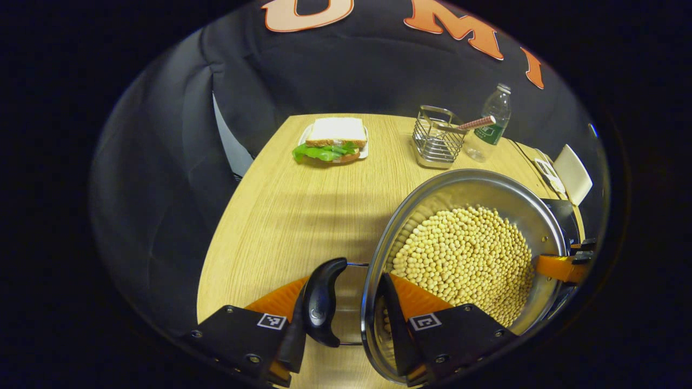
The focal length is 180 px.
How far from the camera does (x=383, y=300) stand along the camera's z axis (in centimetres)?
9.8

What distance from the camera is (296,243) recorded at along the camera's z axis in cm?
20.0

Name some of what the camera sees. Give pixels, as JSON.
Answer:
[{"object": "plate", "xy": [365, 152]}]

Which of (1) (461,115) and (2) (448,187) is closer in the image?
(2) (448,187)

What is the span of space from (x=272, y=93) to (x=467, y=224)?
59.4 centimetres

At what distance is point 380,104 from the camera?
429 mm

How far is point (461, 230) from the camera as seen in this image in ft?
0.573

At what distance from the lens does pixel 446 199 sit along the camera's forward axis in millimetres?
178

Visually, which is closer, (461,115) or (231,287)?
(231,287)

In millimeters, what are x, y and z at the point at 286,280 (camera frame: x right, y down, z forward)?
(-67, 109, 170)

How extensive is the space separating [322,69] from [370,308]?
52.8 cm

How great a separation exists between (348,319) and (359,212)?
15.3 cm

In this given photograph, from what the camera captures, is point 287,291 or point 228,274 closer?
point 287,291

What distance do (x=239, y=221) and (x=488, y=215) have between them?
36.0 centimetres

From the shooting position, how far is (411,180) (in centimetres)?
25.9

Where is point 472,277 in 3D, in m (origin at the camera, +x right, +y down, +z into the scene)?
(0.140, 0.101, 0.132)

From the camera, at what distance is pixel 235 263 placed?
0.179 meters

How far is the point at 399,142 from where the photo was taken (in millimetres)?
329
